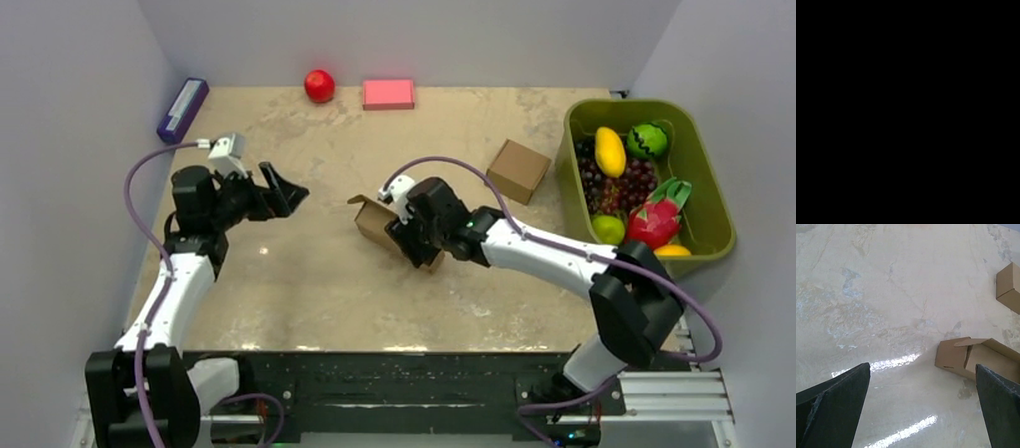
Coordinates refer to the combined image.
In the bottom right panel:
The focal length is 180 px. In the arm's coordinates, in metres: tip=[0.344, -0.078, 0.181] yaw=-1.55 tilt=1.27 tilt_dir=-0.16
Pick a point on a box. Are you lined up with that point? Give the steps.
Box: pixel (954, 357)
Spot straight below the gripper: (872, 387)
Error right in the picture ≈ 0.111 m
Error up in the picture ≈ 0.048 m
Picture right, in the arm's axes = (cos(yaw), sin(yaw)) = (cos(-1.55), sin(-1.55)) = (0.021, -1.000)
Picture up, in the arm's axes = (-sin(yaw), cos(yaw)) = (1.000, 0.021)
Move = error right · picture right + error up · picture up = 0.111 · (0.021, -1.000) + 0.048 · (1.000, 0.021) = (0.050, -0.110) m
New position = tip + move = (0.344, -0.078) + (0.050, -0.110) = (0.394, -0.188) m
Distance to move = √(0.050² + (-0.110)²) = 0.121 m
Lined up (within 0.02 m)? 0.121 ≥ 0.02, so no
